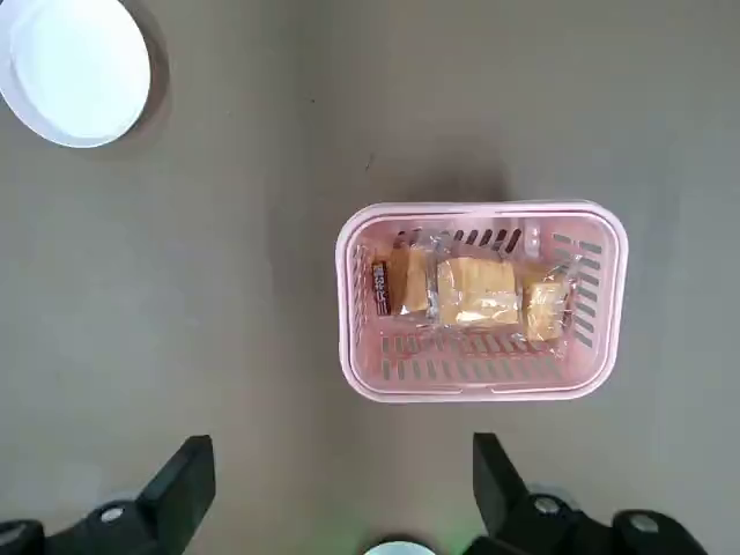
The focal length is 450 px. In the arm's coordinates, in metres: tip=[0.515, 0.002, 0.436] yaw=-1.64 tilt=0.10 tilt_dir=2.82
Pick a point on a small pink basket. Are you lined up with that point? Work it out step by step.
Small pink basket: pixel (394, 364)
Where the gripper would land: (373, 258)
Error right in the image ≈ 0.025 m
Error up in the image ≈ -0.116 m
Image right, in the arm's axes = (cos(yaw), sin(yaw)) = (cos(-1.64), sin(-1.64)) = (-0.069, -0.998)
Image up, in the arm's axes = (-sin(yaw), cos(yaw)) = (0.998, -0.069)
Move = error right × image right + error up × image up = 0.025 × (-0.069, -0.998) + (-0.116) × (0.998, -0.069) = (-0.117, -0.017) m
New position = tip + move = (0.515, 0.002) + (-0.117, -0.017) = (0.398, -0.015) m
Distance to move = √((-0.117)² + (-0.017)²) = 0.118 m
Lined up (within 0.02 m)? 0.118 ≥ 0.02, so no
